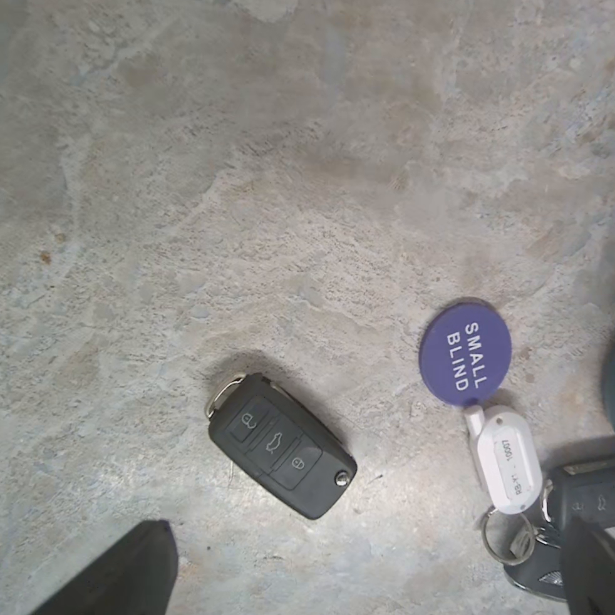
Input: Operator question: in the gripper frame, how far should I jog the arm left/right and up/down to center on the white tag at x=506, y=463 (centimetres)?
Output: right: 6.7 / down: 7.2
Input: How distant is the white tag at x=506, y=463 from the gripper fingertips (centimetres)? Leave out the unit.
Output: 13.1
